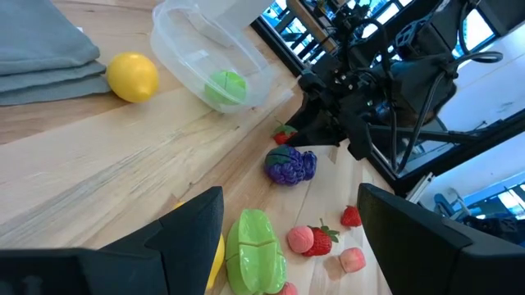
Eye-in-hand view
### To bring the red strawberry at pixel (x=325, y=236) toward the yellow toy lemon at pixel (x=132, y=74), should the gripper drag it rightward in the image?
no

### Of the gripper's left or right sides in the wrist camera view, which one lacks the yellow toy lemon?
right

